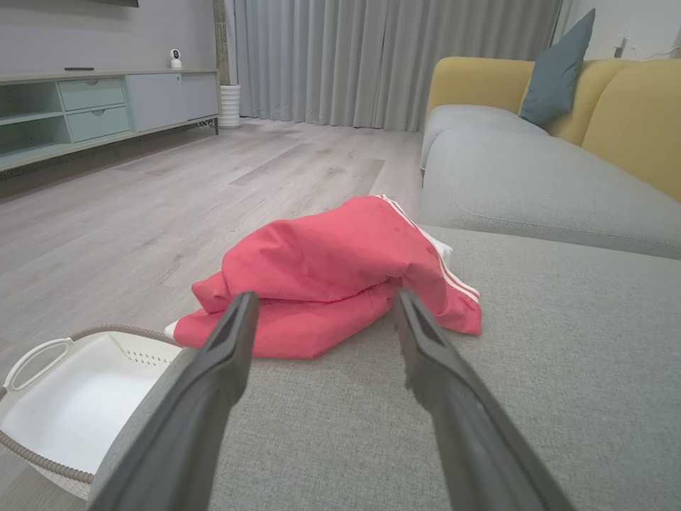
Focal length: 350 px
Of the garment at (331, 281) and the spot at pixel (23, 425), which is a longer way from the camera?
the spot at pixel (23, 425)

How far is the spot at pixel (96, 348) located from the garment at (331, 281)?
537 mm

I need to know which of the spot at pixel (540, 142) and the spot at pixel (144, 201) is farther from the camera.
the spot at pixel (144, 201)

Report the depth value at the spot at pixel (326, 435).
221 mm

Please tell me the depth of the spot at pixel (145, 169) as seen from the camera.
1975 mm

